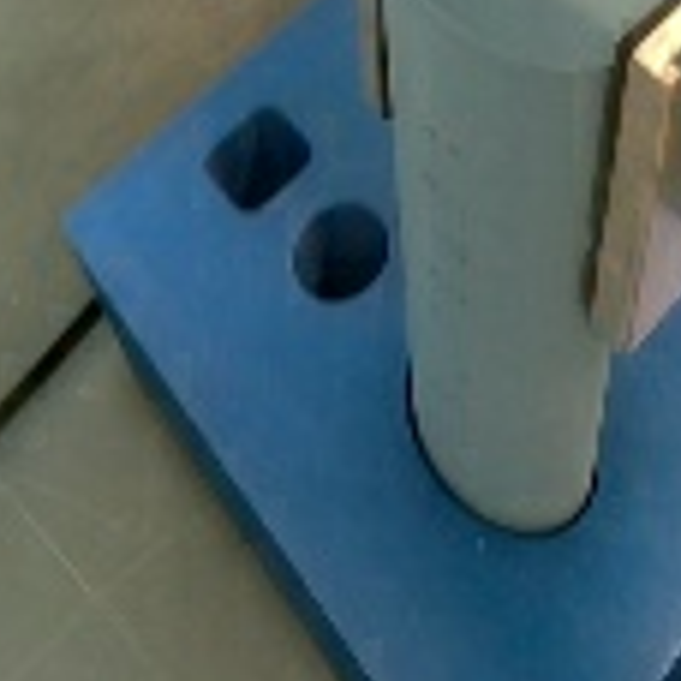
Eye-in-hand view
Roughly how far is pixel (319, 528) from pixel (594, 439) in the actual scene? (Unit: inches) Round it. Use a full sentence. distance from pixel (319, 528) to pixel (594, 439) is roughly 2 in
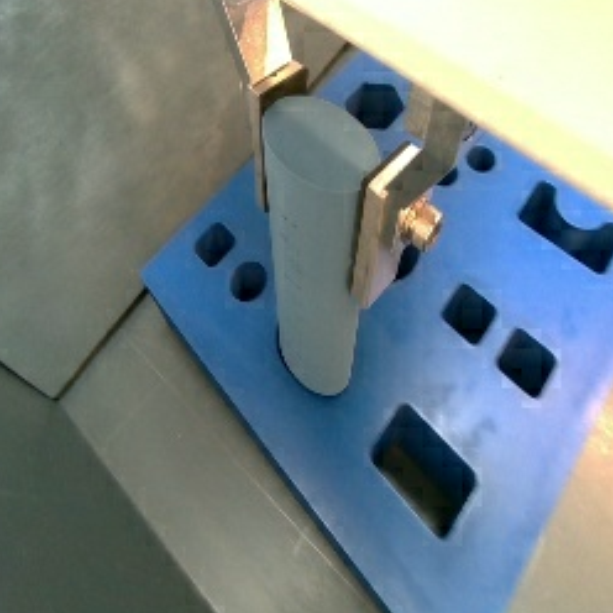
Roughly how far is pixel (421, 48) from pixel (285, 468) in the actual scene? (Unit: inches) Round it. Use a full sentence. distance from pixel (421, 48) to pixel (285, 468) is roughly 6 in
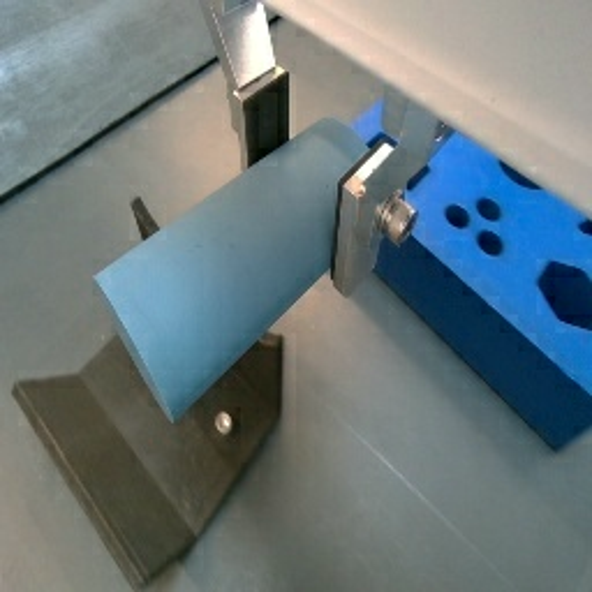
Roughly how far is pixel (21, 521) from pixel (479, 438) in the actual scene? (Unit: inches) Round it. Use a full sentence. distance from pixel (21, 521) to pixel (479, 438) is roughly 11 in
